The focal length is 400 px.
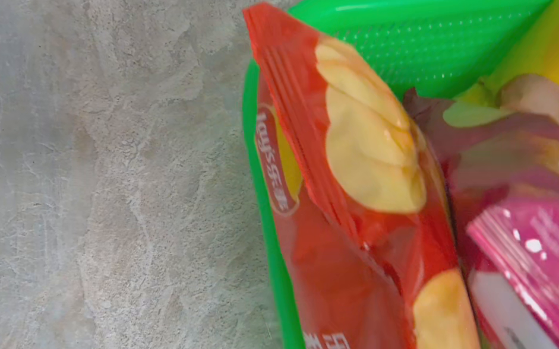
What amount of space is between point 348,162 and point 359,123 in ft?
0.04

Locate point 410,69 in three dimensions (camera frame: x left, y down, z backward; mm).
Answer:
(-81, -62, -276)

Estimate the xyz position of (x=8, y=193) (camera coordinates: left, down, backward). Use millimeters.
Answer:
(184, 12, -241)

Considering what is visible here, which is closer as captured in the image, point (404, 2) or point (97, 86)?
point (404, 2)

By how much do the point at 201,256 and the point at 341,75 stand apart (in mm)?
174

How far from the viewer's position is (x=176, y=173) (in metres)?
0.28

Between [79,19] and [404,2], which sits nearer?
[404,2]

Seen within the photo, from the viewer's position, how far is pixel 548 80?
0.25 m

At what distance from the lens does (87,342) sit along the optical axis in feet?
0.81

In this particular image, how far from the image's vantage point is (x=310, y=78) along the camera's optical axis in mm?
150

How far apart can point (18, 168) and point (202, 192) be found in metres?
0.13

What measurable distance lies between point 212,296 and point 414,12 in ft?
0.68

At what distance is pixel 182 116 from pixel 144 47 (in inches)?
2.21

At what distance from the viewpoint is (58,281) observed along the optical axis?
0.803ft

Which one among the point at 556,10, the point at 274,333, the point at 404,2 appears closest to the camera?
the point at 404,2

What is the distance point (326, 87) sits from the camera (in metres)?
0.15

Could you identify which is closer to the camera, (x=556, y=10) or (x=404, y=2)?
(x=404, y=2)

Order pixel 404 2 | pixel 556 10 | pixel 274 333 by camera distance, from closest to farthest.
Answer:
1. pixel 404 2
2. pixel 556 10
3. pixel 274 333

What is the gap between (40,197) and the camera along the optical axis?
24.8 centimetres

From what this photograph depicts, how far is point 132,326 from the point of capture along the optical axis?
0.26 meters

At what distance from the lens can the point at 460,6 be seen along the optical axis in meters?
0.24

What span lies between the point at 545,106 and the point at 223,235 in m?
0.20

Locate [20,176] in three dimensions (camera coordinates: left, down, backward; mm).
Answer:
(177, 1, -245)
